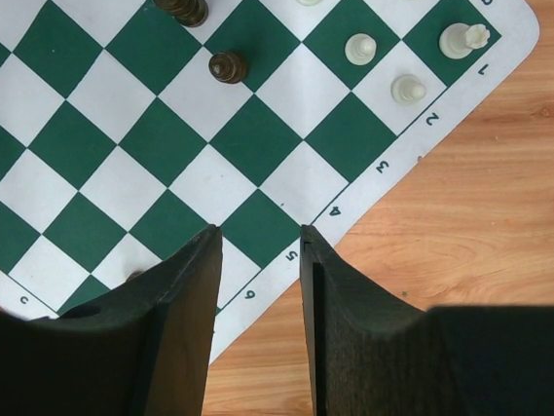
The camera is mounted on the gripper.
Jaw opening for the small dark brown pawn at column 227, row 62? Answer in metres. 0.014
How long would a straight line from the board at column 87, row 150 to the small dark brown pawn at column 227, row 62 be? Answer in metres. 0.104
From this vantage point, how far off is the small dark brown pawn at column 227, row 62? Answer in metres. 0.191
